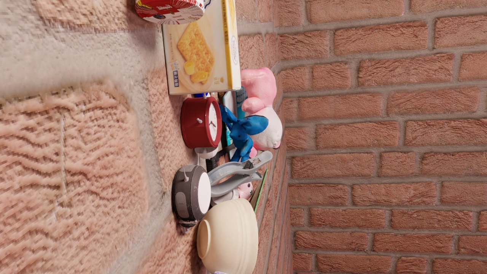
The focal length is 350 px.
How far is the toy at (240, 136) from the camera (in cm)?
72.1
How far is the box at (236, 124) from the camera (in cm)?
90.4
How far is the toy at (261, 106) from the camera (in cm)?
84.8
